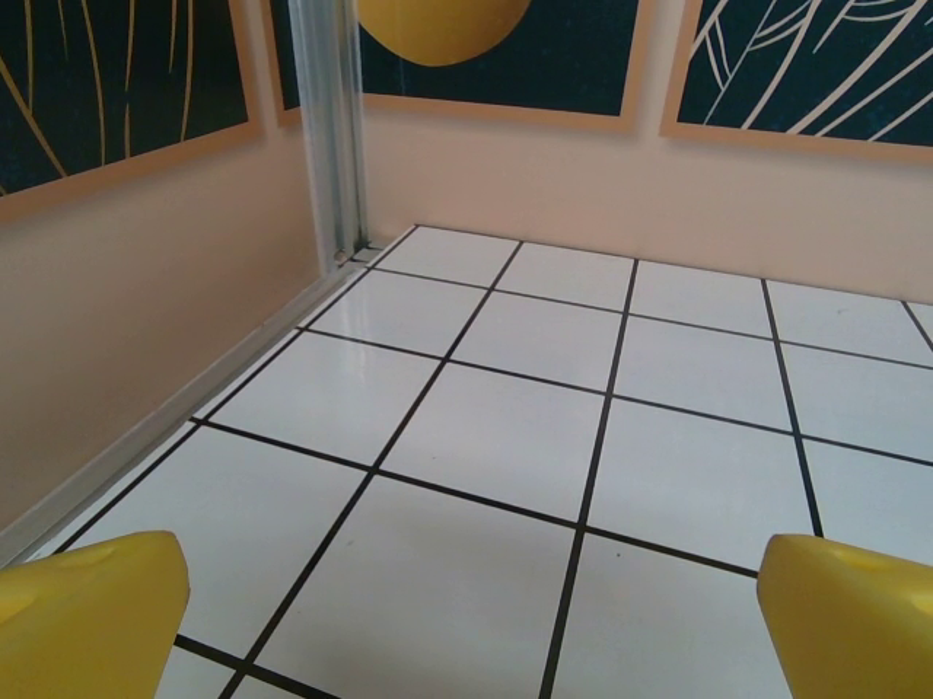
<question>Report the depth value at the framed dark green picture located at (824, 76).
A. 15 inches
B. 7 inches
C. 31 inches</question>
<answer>A.</answer>
